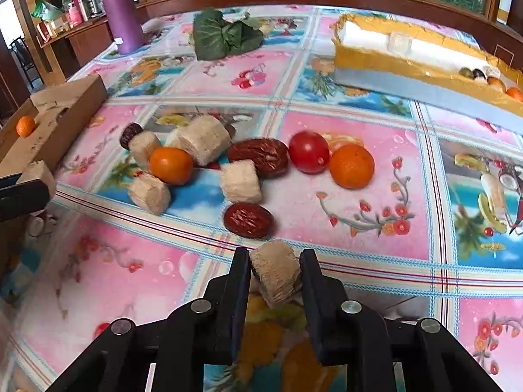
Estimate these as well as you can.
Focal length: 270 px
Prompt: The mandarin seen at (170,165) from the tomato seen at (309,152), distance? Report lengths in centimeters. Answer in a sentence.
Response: In the real scene, the mandarin seen at (170,165) and the tomato seen at (309,152) are separated by 9.8cm, point to point.

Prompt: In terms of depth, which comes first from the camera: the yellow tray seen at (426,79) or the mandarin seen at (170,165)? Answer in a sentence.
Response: Between the yellow tray seen at (426,79) and the mandarin seen at (170,165), the lens is nearest to the mandarin.

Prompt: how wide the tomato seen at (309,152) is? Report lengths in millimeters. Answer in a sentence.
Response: The span of the tomato seen at (309,152) from edge to edge is 29mm.

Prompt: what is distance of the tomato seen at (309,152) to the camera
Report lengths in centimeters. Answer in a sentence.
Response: The distance between the lens and the tomato seen at (309,152) is 18.0cm.

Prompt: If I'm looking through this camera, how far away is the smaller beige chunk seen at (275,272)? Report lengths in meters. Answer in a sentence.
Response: Measured from the camera, the smaller beige chunk seen at (275,272) is 0.109m away.

